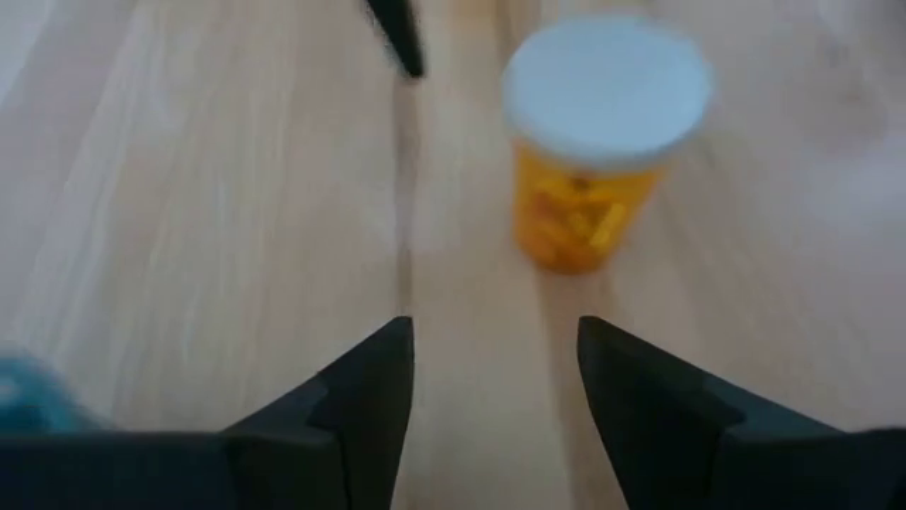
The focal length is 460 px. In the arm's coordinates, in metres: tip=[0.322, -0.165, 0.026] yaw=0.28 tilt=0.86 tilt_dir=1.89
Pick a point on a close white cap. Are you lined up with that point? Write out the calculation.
Close white cap: pixel (609, 84)
Spot straight below the gripper: (494, 377)
Offset right in the picture ≈ 0.026 m
Offset up in the picture ≈ 0.048 m
Picture right, in the arm's axes = (cos(yaw), sin(yaw)) = (cos(0.28), sin(0.28)) = (0.961, 0.276)
Picture up, in the arm's axes = (-sin(yaw), cos(yaw)) = (-0.276, 0.961)
Move = offset right × picture right + offset up × picture up = 0.026 × (0.961, 0.276) + 0.048 × (-0.276, 0.961) = (0.012, 0.053) m
Target = tip + move = (0.322, -0.165) + (0.012, 0.053) = (0.334, -0.112) m
Length of the move = √(0.012² + 0.053²) = 0.054 m
Lined up (within 0.02 m)? 0.054 ≥ 0.02, so no
